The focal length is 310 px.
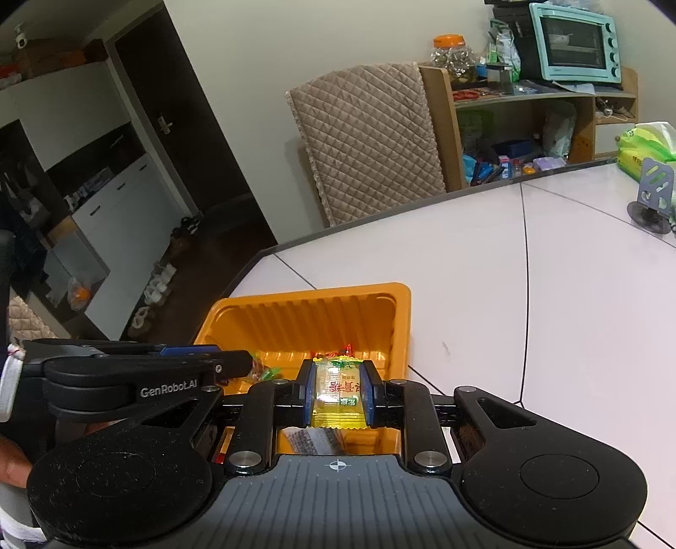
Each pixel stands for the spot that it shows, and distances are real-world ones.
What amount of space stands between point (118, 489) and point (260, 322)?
0.960 ft

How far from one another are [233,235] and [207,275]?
456mm

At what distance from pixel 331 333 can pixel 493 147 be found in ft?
3.792

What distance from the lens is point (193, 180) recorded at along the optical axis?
8.855 feet

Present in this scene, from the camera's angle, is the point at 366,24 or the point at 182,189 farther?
the point at 182,189

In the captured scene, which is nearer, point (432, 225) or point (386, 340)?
point (386, 340)

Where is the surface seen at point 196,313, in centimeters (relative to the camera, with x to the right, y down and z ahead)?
(-86.1, 13.4, 177.4)

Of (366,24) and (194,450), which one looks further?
(366,24)

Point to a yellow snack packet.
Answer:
[338, 391]

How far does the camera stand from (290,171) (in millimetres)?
1239

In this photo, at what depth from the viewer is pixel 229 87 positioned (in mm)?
963

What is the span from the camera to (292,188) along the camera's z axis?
4.262ft

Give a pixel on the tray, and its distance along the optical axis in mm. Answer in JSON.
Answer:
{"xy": [402, 300], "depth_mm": 262}

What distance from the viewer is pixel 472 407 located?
0.252 feet

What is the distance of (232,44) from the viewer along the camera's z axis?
845 millimetres

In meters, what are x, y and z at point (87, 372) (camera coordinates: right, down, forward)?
(-0.091, 0.029, 0.085)

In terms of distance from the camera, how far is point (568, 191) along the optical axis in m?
0.399

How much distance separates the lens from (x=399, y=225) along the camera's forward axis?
1.506 feet

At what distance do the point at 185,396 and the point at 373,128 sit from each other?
1010 millimetres
